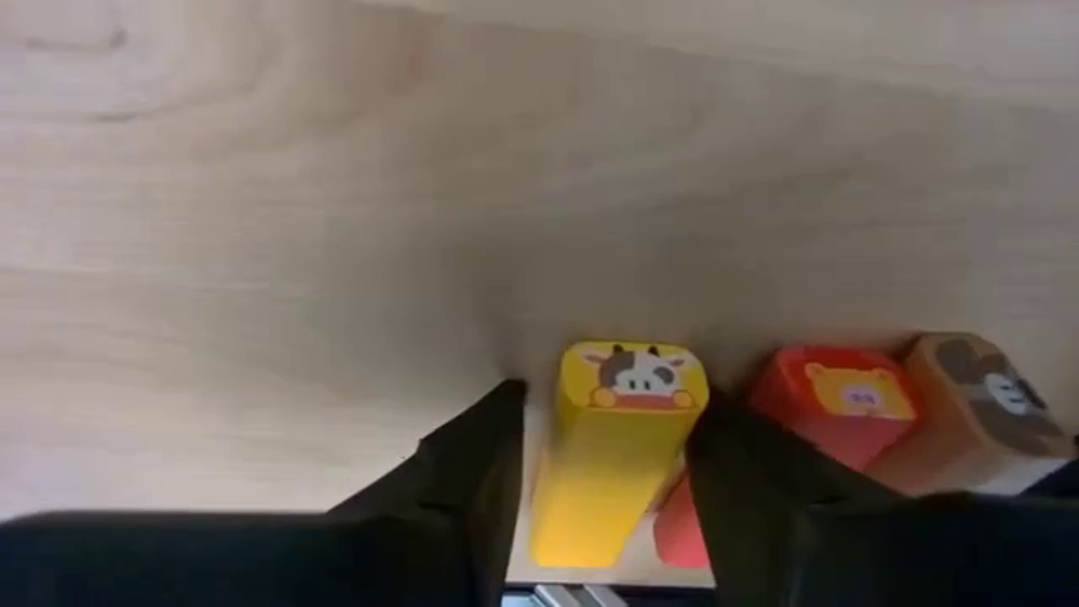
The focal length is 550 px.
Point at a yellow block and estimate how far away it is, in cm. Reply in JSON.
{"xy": [631, 403], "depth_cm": 8.3}
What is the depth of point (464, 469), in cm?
6.8
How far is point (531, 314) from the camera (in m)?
0.09
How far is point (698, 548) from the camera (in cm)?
11.7
